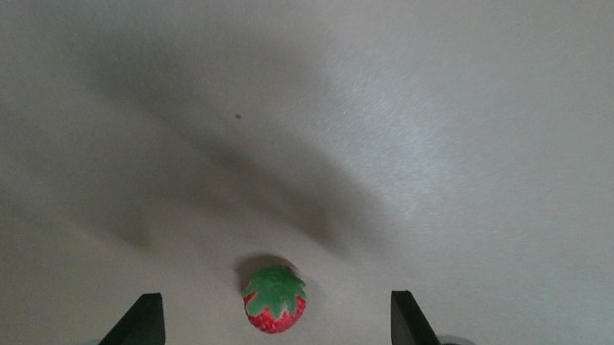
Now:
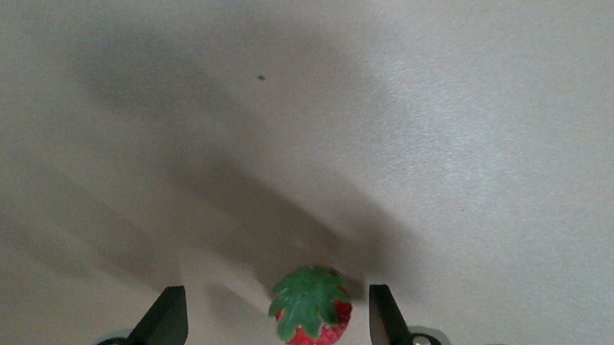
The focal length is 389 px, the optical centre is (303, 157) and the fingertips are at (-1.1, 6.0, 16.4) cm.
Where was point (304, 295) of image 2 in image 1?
[268, 287]
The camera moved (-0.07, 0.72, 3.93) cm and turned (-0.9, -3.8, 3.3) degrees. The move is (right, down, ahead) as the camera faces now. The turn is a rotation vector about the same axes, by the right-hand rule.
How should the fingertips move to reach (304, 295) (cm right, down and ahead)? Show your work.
Same point in image 1: (268, 287)
Lens distortion: small
With the camera's turn undone = (268, 287) rotated by (0.9, 3.8, -3.3) degrees = (301, 281)
Parallax in y = 281 - 295 = -14 px
Pixels from centre = 281 - 157 = 124 px
Depth = (focal length × move down - pixels from centre × move ahead) / parallax = (389 × 0.72 - 124 × 3.93) / (-14) = (280.08 - 487.32) / (-14) = -207.24 / (-14) = 14.8 cm
Right of the camera = (x - centre x) × depth / focal length = (304 - 303) × 14.8 / 389 = 0.0 cm
Down from the camera = (y - centre y) × depth / focal length = (295 - 157) × 14.8 / 389 = 5.3 cm
From the fingertips = (right, down, depth) - fingertips = (0.0, 5.3, 14.8) - (-1.1, 6.0, 16.4) = (1.1, -0.7, -1.6) cm
Between the fingers? yes
